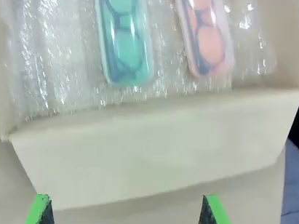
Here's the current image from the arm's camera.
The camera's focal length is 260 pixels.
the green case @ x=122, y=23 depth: 311 millimetres
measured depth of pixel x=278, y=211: 430 millimetres
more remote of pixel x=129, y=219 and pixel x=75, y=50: Pixel x=129, y=219
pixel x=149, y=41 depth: 336 millimetres
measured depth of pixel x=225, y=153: 317 millimetres
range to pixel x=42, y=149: 244 millimetres
